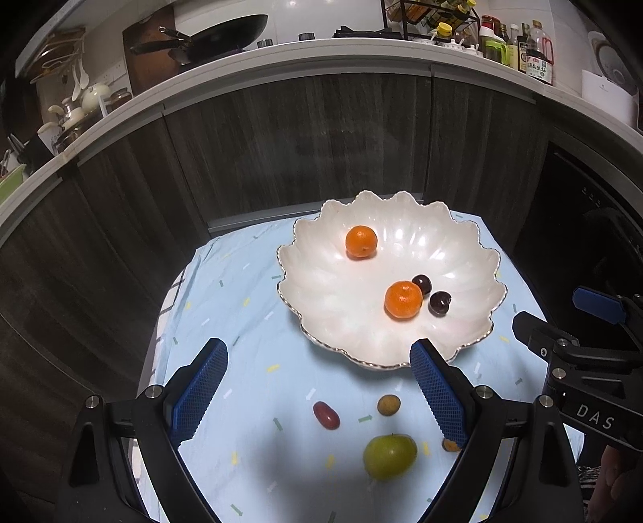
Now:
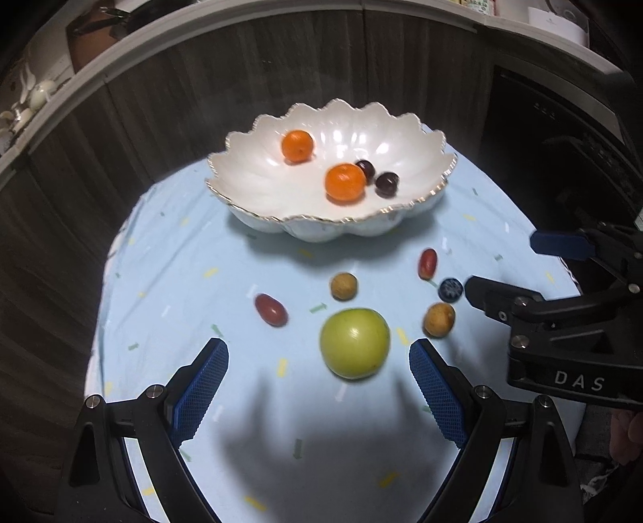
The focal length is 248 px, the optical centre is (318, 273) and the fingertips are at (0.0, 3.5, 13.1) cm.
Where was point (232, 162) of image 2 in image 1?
[298, 255]
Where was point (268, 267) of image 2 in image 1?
[326, 374]
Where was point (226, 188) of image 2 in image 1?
[291, 288]
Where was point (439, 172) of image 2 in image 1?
[488, 303]
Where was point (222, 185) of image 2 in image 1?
[289, 286]
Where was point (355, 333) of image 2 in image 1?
[392, 452]
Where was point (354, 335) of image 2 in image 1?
[391, 454]
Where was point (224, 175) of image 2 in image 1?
[290, 271]
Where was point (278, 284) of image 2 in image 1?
[333, 391]
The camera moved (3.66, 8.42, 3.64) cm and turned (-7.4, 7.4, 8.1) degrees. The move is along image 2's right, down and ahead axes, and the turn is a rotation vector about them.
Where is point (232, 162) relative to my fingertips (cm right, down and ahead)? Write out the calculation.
In image 1: (298, 255)
Lens distortion: too large to triangulate
Estimated depth ≈ 28.4 cm
Right of the camera ≈ -11.1 cm
Down from the camera ≈ -14.3 cm
Offset = (right, down, depth) − fingertips = (-11.1, -14.3, 28.4) − (0.0, 3.5, 13.1) = (-11.1, -17.8, 15.3) cm
Between the fingers? no
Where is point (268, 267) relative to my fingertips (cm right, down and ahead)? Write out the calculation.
In image 1: (326, 374)
Lens distortion: too large to triangulate
Estimated depth ≈ 23.7 cm
Right of the camera = (x − centre x) × depth ÷ focal length = (268 − 318) × 23.7 ÷ 248 = -4.8 cm
Down from the camera = (y − centre y) × depth ÷ focal length = (267 − 273) × 23.7 ÷ 248 = -0.6 cm
Offset = (right, down, depth) − fingertips = (-4.8, -0.6, 23.7) − (0.0, 3.5, 13.1) = (-4.8, -4.1, 10.6) cm
Between the fingers? no
